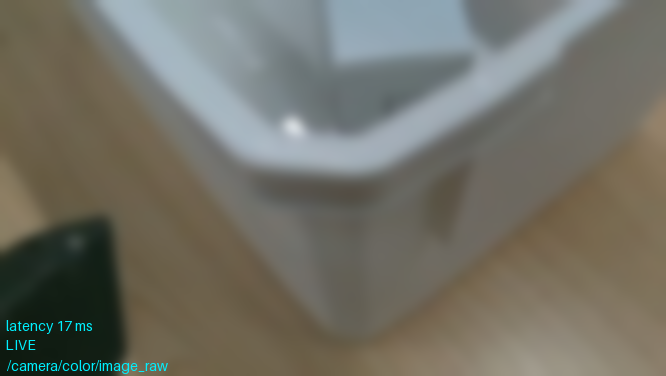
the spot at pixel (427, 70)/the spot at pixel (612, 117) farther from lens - The spot at pixel (612, 117).
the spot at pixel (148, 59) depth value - 108 mm.
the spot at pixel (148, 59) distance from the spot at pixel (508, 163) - 93 mm.
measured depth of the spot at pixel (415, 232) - 151 mm.
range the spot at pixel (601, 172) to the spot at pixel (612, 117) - 47 mm.
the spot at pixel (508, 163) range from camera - 159 mm.
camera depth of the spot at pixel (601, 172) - 236 mm.
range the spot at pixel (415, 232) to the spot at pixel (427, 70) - 40 mm.
